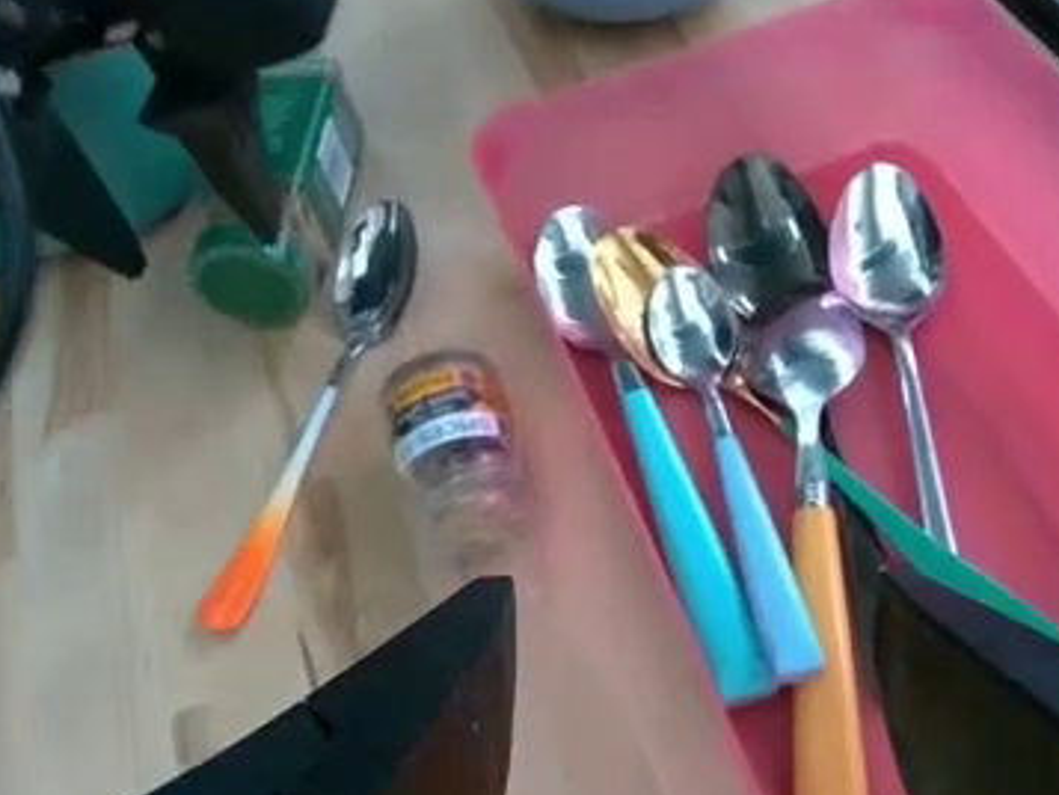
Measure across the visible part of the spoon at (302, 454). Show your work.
Actual span ≈ 16.7 cm
Edge pixels: (233, 631), (402, 203)
Span in the image = √((402 − 233)² + (631 − 203)²) = 460 px
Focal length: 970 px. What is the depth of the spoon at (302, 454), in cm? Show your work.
Distance from the camera = focal length × actual span / span in the image = 970 × 16.7 / 460 = 35.2 cm
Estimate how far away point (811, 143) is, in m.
0.38
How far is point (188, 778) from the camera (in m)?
0.06
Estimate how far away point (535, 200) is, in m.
0.35
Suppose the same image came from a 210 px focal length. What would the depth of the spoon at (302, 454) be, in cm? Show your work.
Distance from the camera = focal length × actual span / span in the image = 210 × 16.7 / 460 = 7.6 cm
